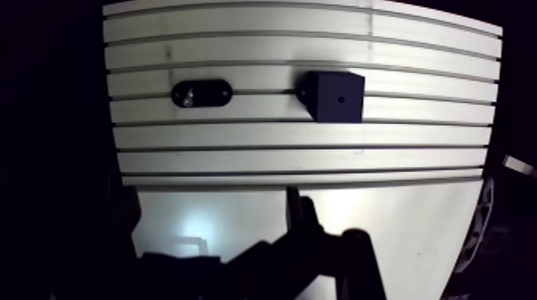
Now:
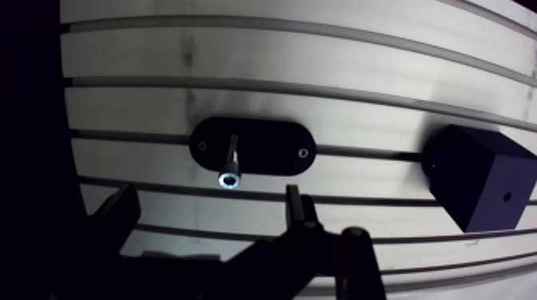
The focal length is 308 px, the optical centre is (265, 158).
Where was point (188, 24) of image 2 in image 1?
[168, 38]
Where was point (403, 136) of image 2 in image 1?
[281, 80]
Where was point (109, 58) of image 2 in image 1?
[130, 57]
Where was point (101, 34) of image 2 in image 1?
[126, 46]
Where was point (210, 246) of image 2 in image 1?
[186, 156]
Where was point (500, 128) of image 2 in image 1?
[349, 69]
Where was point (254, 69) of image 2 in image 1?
[199, 56]
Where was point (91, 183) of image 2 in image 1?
[119, 126]
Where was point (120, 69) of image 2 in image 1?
[136, 62]
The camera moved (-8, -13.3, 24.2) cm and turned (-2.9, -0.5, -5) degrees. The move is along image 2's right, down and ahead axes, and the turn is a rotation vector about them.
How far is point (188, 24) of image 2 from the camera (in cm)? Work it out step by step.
Same point in image 1: (168, 38)
Lens distortion: too large to triangulate
Depth by eye ≈ 22.0 cm
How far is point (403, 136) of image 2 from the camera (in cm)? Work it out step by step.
Same point in image 1: (281, 80)
Lens distortion: too large to triangulate
Depth by eye ≈ 25.6 cm
